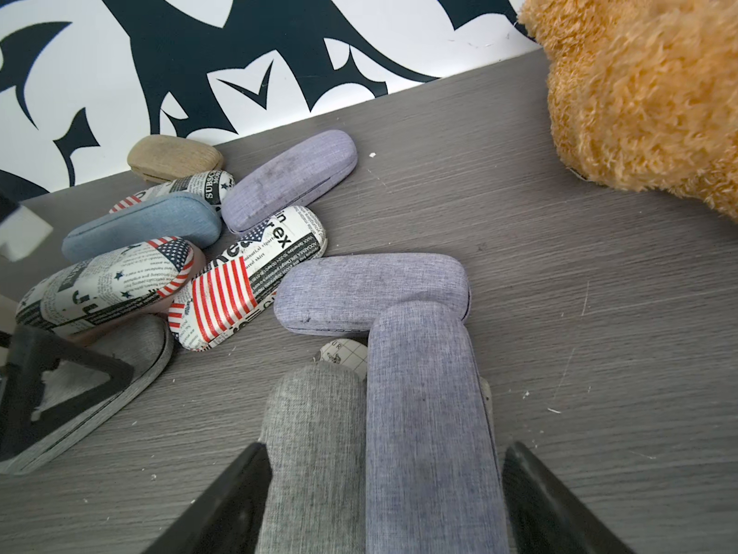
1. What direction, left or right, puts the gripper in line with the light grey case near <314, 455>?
left
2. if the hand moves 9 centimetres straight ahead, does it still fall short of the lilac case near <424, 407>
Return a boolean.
false
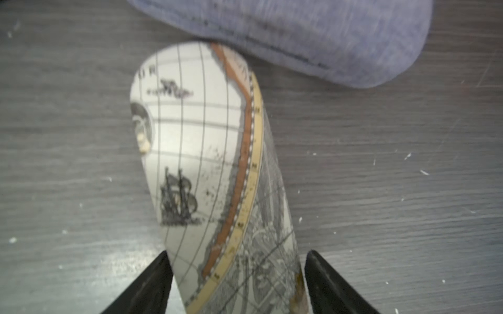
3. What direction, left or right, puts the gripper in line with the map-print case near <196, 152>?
left
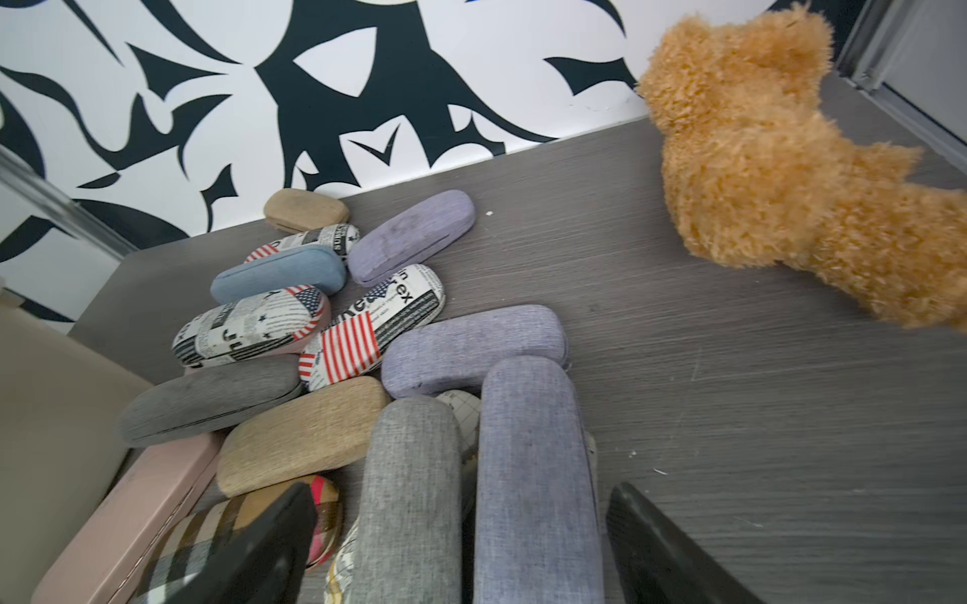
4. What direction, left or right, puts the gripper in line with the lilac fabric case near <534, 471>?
right
